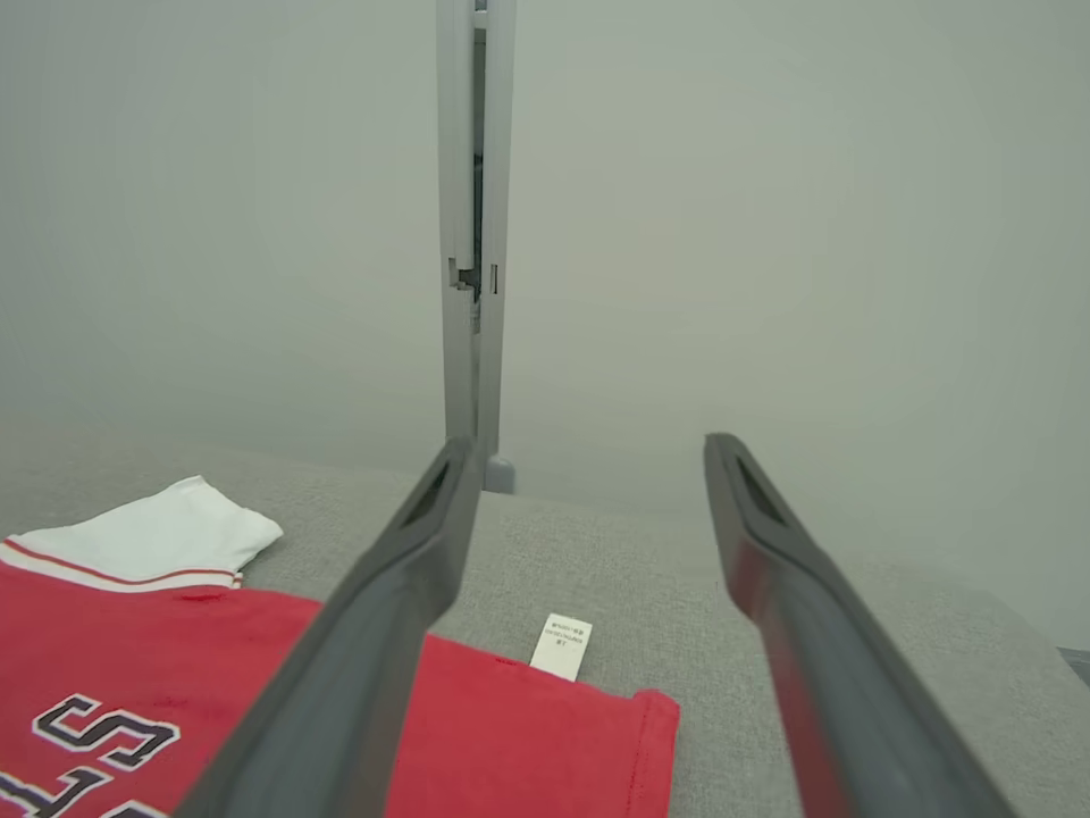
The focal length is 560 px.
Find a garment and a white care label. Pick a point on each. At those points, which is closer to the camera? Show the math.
Garment: at (80, 662), depth ~ 27.4 cm
White care label: at (564, 632), depth ~ 32.3 cm
Compare the depths: 27.4 < 32.3
Closer: garment
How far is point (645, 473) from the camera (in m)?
0.75
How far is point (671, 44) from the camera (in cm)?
55.0
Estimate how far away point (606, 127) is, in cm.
59.0
